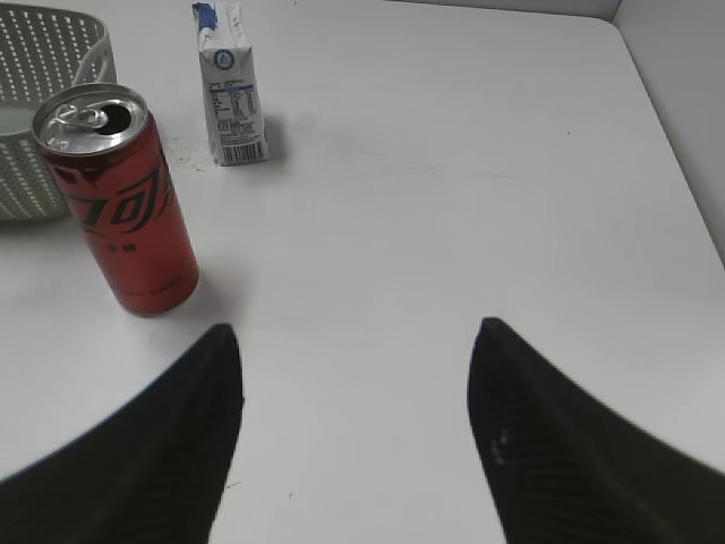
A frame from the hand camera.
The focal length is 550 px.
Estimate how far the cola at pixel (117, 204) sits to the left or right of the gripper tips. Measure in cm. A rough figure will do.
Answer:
Around 12 cm left.
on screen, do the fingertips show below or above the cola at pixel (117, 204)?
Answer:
In the photo, the fingertips are below the cola at pixel (117, 204).
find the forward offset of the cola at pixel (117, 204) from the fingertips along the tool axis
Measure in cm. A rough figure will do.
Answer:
17 cm from the fingertips.
